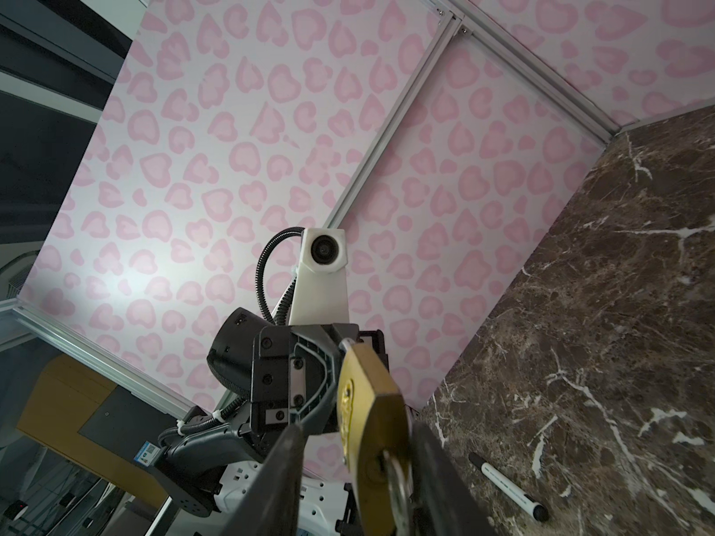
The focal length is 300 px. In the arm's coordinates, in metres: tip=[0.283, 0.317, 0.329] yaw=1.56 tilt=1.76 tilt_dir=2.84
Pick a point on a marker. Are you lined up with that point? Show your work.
Marker: pixel (536, 510)
Where the gripper would land if lowered straight down: below the picture
Gap right in the picture ≈ -0.078 m
Gap up in the picture ≈ 0.216 m
Picture right, in the arm's axes = (cos(yaw), sin(yaw)) = (cos(1.56), sin(1.56)) = (0.011, 1.000)
Picture up, in the arm's axes = (-sin(yaw), cos(yaw)) = (-1.000, 0.011)
Move = gap right * picture right + gap up * picture up = -0.078 * (0.011, 1.000) + 0.216 * (-1.000, 0.011) = (-0.217, -0.076) m
New position = tip + move = (0.283, 0.317) + (-0.217, -0.076) = (0.066, 0.241) m
Length of the move = sqrt((-0.217)^2 + (-0.076)^2) = 0.230 m
Lined up (within 0.02 m)? 0.230 >= 0.02, so no
